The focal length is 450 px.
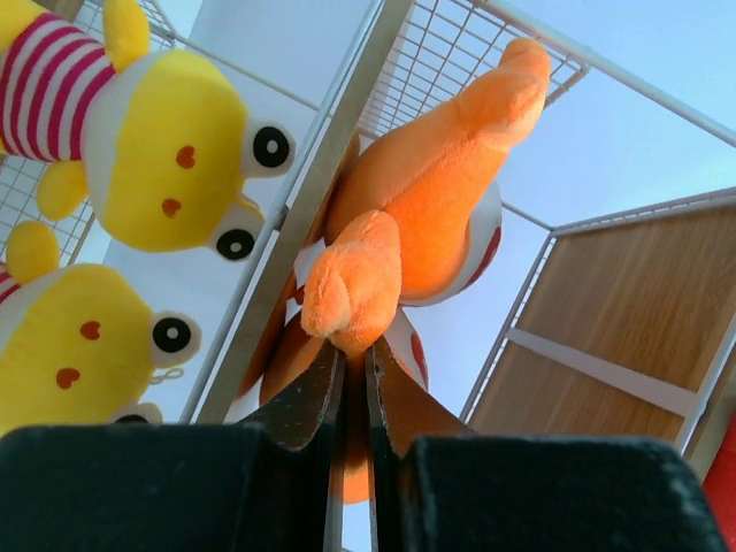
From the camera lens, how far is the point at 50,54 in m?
0.252

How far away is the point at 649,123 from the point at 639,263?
387 millimetres

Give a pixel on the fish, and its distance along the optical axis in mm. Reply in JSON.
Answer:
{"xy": [431, 219], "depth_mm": 158}

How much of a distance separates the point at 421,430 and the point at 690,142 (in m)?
0.622

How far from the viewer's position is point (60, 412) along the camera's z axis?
24.3 cm

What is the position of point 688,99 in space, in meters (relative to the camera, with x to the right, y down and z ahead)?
(0.377, -0.212, 0.524)

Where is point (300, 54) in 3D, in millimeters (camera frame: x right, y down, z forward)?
(-78, -260, 518)

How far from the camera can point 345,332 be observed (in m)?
0.123

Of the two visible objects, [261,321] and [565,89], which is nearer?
[261,321]

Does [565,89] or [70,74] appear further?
[70,74]

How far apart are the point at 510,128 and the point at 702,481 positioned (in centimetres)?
14.4

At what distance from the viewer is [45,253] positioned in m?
0.290

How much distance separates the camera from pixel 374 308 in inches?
4.85

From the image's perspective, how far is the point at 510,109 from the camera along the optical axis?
13.1 cm

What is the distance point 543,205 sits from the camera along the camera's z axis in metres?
0.545

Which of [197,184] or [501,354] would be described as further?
[501,354]

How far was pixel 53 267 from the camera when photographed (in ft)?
0.966

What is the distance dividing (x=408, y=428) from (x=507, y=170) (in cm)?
51.5
